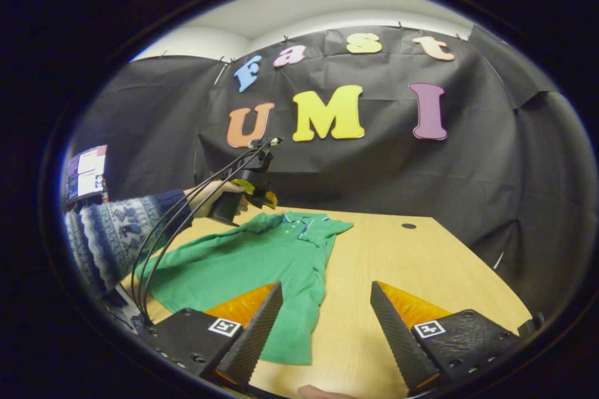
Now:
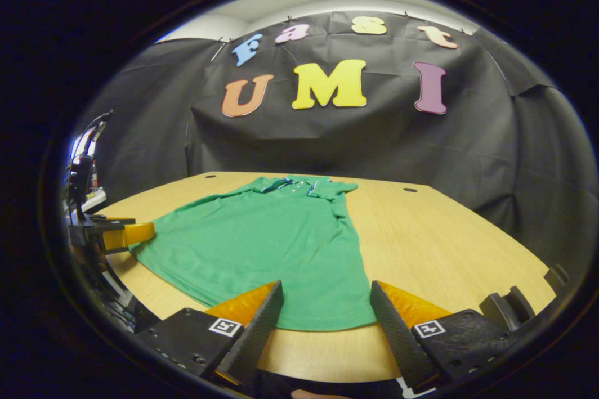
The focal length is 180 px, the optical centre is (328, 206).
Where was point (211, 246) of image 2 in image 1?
[204, 287]
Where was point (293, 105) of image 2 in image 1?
[294, 137]
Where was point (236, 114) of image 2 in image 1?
[240, 145]
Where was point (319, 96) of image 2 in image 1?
[318, 128]
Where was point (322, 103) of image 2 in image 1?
[321, 135]
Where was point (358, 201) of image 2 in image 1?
[347, 244]
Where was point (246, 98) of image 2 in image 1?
[250, 127]
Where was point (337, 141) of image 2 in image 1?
[337, 174]
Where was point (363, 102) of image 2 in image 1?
[361, 132]
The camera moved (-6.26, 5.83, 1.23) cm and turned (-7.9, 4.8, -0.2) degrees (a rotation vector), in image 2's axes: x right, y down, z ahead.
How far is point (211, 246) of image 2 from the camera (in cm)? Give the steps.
Same point in image 1: (204, 287)
Lens distortion: too large to triangulate
Estimated depth ≈ 19.7 cm
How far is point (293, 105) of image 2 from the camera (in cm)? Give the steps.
Same point in image 1: (294, 137)
Lens distortion: too large to triangulate
Estimated depth ≈ 71.4 cm
